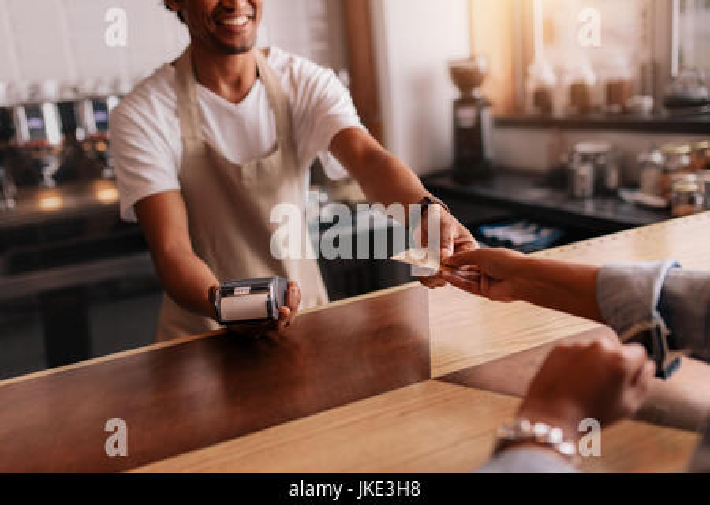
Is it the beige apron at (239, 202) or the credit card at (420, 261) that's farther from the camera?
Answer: I think the beige apron.
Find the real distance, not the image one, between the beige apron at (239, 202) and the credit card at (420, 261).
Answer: About 474 millimeters.
